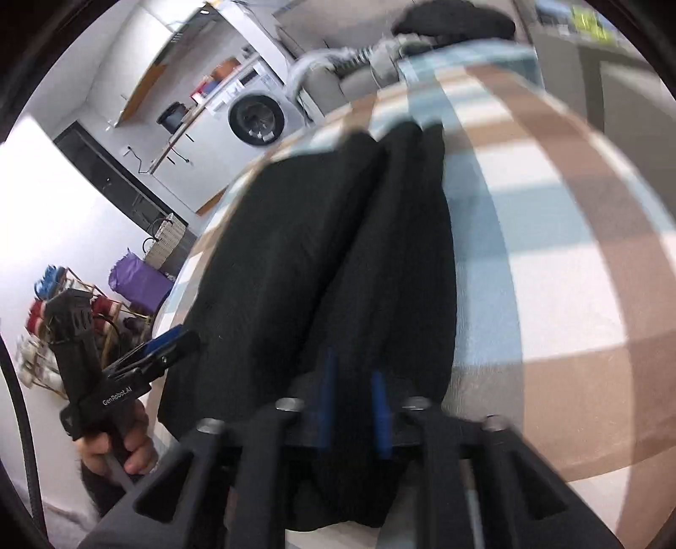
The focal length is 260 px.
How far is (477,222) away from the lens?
0.564ft

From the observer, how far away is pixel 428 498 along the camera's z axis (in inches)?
1.60

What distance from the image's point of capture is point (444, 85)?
341mm

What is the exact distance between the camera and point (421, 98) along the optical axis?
0.348 metres

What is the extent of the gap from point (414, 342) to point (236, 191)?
1.801ft

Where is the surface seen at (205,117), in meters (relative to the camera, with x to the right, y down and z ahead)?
(-1.311, -1.607, 1.719)

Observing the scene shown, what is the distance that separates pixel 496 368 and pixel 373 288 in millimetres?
84

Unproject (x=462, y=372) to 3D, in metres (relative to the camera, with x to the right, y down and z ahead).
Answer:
(0.066, 0.047, 0.130)

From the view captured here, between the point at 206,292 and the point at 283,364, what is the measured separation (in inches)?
5.92

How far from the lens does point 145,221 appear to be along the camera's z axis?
2621 millimetres

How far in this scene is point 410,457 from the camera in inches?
2.37

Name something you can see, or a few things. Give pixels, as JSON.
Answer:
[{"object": "garment", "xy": [338, 261]}]

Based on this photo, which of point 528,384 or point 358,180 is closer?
point 528,384

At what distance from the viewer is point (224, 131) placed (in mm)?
1862

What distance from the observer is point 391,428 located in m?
0.067

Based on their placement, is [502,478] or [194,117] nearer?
[502,478]

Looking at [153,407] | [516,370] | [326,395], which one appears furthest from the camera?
[153,407]

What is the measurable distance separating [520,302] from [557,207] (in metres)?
0.086
